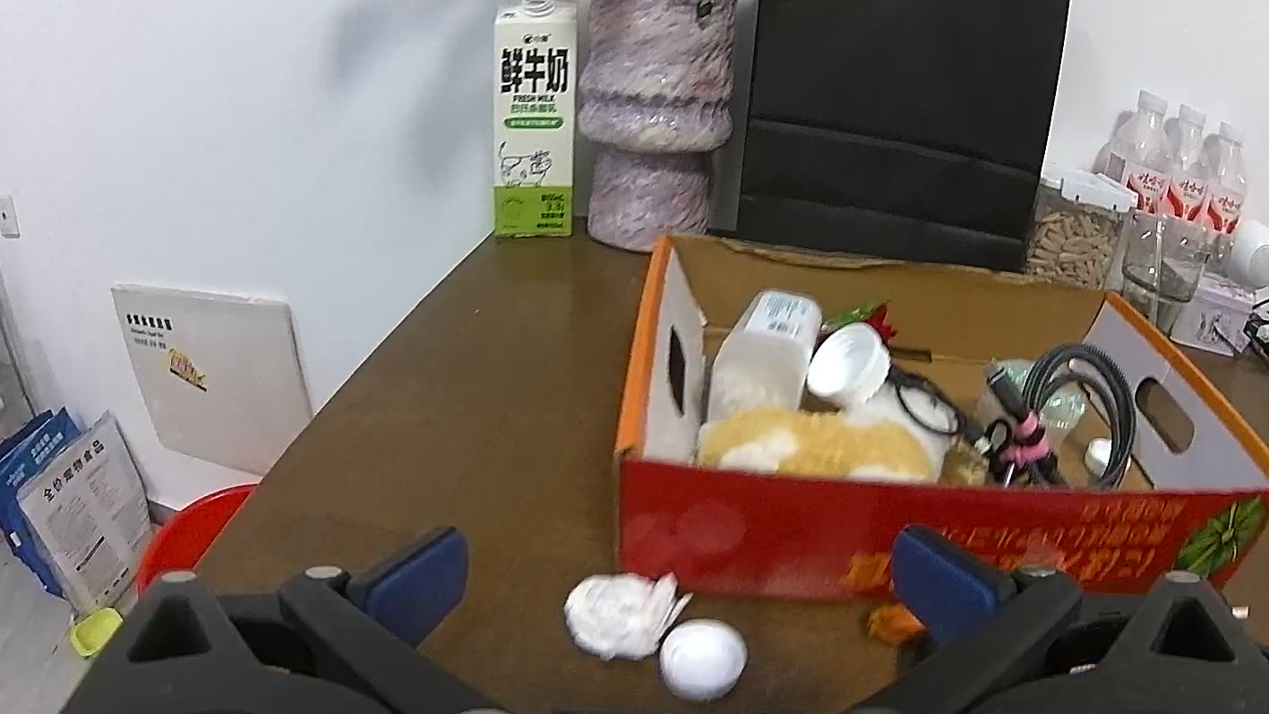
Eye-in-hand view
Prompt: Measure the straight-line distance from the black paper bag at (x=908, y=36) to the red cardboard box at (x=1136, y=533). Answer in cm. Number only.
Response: 41.2

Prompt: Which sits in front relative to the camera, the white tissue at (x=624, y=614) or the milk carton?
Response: white tissue

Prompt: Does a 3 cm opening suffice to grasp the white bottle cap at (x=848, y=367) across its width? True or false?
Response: false

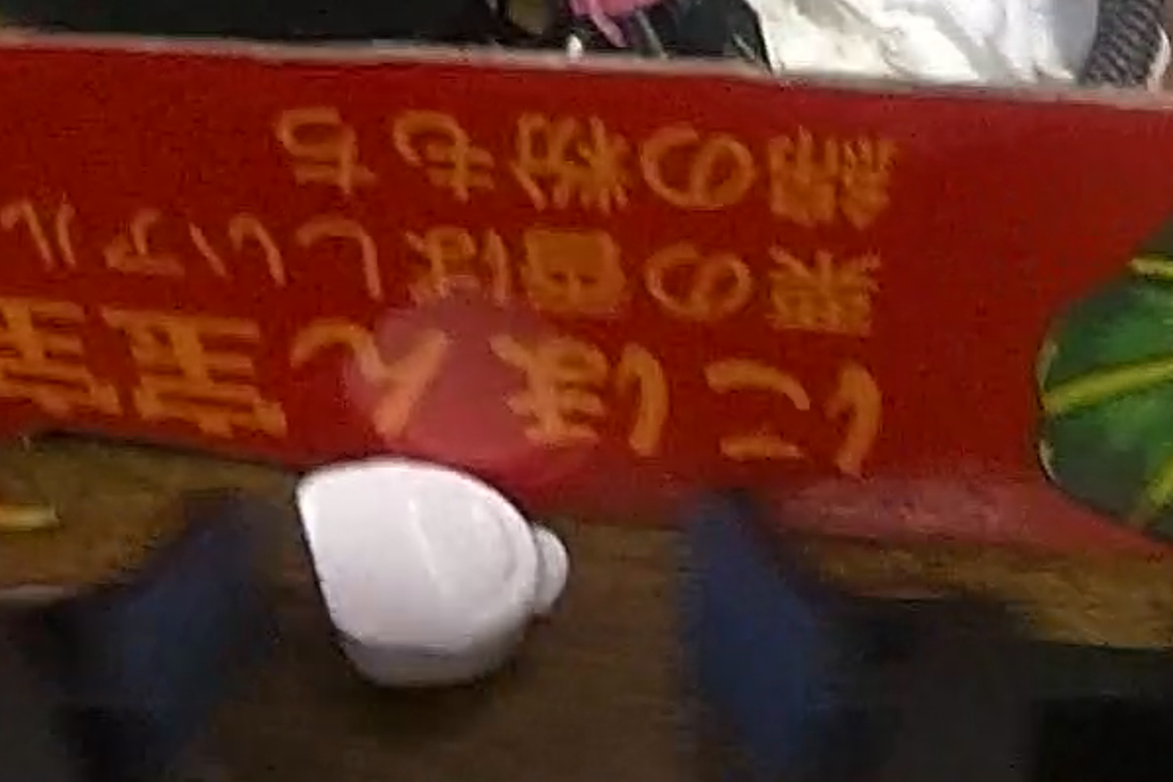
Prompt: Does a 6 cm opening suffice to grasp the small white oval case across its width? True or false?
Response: true

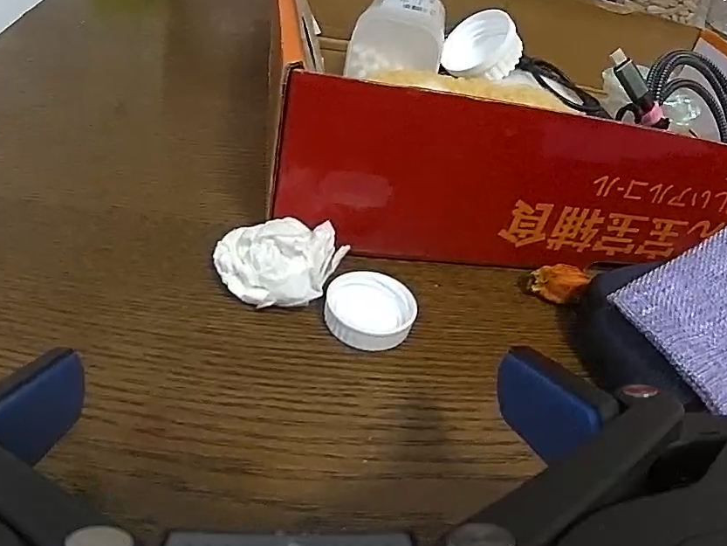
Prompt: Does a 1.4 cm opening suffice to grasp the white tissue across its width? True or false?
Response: false

